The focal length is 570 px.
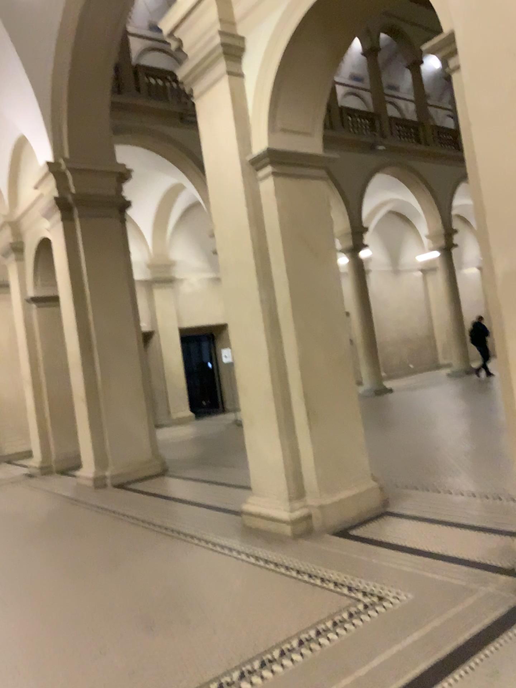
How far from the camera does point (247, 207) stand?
491cm

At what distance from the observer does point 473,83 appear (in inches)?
121

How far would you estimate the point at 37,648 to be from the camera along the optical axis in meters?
3.41

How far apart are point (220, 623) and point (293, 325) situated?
2.35 meters

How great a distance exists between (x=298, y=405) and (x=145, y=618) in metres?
1.97

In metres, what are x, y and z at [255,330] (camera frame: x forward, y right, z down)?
(4.84, -0.01, -0.05)

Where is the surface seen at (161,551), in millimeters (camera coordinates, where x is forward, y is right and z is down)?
(4852, -806, 1809)

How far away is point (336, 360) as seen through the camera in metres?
4.87

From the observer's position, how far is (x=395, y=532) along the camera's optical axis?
15.0 feet

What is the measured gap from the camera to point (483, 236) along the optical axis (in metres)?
3.35

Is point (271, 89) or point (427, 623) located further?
point (271, 89)

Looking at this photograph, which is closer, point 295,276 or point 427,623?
point 427,623

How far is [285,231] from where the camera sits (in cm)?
490

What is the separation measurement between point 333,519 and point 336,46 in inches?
154

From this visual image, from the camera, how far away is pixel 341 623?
3180 millimetres

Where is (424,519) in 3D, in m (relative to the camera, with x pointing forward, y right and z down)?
(4.73, 1.38, 1.50)

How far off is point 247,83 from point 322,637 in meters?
4.15

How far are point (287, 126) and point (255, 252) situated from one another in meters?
1.10

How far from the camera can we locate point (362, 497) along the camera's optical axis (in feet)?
16.2

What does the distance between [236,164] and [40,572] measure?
380 cm
